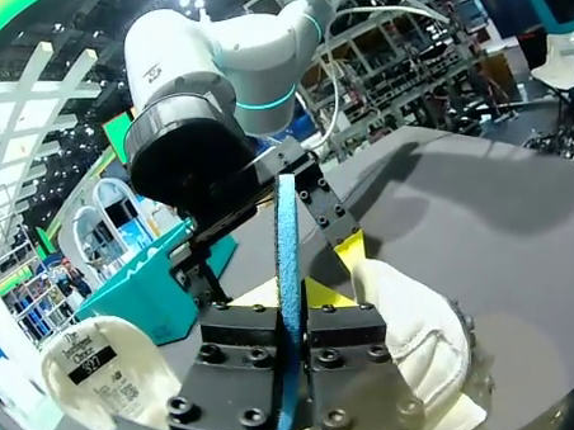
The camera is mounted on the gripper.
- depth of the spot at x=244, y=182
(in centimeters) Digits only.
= 18.0
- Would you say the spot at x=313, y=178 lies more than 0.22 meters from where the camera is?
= no
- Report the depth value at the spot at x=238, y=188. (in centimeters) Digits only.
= 18.2
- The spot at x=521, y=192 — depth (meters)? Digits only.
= 0.215
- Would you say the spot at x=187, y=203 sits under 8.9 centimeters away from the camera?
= no
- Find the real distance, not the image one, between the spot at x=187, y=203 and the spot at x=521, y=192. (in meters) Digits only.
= 0.332
